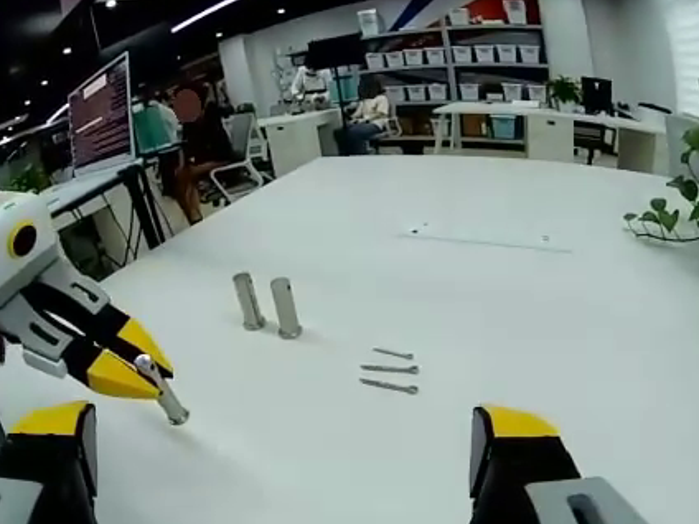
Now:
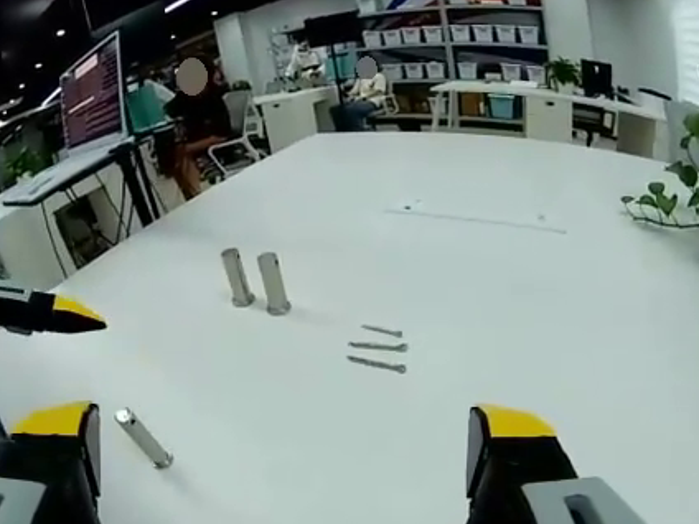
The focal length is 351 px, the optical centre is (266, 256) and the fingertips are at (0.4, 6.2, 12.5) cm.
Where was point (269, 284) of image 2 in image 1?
[281, 308]
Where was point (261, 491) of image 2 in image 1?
[270, 509]
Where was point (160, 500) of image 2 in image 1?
[164, 515]
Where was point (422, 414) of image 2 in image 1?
[433, 433]
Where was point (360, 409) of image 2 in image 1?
[372, 430]
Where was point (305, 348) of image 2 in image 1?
[317, 371]
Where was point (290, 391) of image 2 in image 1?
[303, 413]
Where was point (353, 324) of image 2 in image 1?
[365, 347]
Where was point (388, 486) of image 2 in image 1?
[399, 503]
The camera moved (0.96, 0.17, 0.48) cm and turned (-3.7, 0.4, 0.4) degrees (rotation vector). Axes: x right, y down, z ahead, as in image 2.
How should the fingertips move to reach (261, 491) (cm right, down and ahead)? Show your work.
In image 1: (270, 509)
Lens distortion: too large to triangulate
Estimated depth ≈ 19.6 cm
Right of the camera ≈ -0.4 cm
Down from the camera ≈ 15.7 cm
Offset = (right, down, depth) − fingertips = (-0.4, 15.7, 19.6) − (0.4, 6.2, 12.5) = (-0.8, 9.5, 7.1) cm
Between the fingers? no
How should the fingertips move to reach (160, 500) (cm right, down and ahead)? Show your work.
In image 1: (164, 515)
Lens distortion: too large to triangulate
Estimated depth ≈ 19.7 cm
Right of the camera ≈ -7.6 cm
Down from the camera ≈ 17.3 cm
Offset = (right, down, depth) − fingertips = (-7.6, 17.3, 19.7) − (0.4, 6.2, 12.5) = (-8.0, 11.1, 7.2) cm
Between the fingers? no
